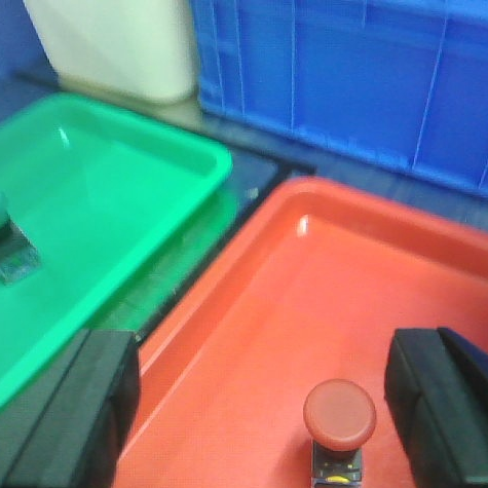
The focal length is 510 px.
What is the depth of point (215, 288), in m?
0.390
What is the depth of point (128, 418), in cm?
10.6
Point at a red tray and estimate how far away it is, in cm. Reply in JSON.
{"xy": [334, 266], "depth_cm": 43.5}
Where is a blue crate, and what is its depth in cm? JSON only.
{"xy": [464, 95], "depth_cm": 44.3}
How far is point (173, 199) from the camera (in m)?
0.504
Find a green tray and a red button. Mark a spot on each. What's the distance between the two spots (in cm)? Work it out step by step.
Green tray: pixel (99, 180), depth ≈ 53.2 cm
Red button: pixel (339, 410), depth ≈ 26.6 cm
Offset in the image plane ≈ 25.8 cm
Depth offset = 53.2 − 26.6 = 26.6 cm
Distance = √(offset in the image plane² + depth offset²) = √(25.8² + 26.6²) = 37.1 cm
